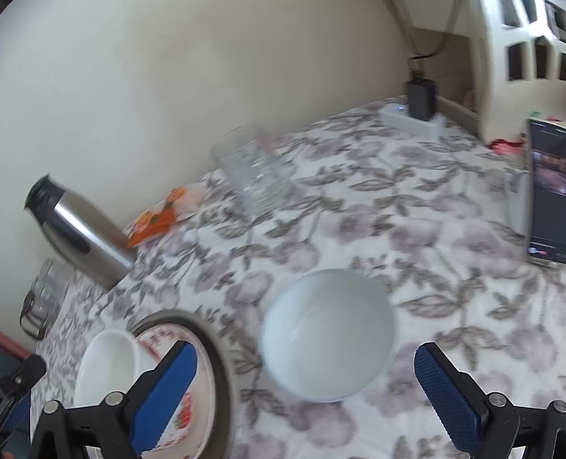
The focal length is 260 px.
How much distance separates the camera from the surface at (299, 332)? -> It's 0.230 m away.
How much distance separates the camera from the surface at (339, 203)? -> It's 0.348 m away.
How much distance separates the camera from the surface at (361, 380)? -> It's 0.191 m away.
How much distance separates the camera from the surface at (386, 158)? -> It's 0.375 m away.
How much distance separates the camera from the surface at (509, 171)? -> It's 0.271 m away.
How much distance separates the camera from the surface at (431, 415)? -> It's 0.152 m away.
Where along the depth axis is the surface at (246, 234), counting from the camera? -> Maybe 0.376 m.
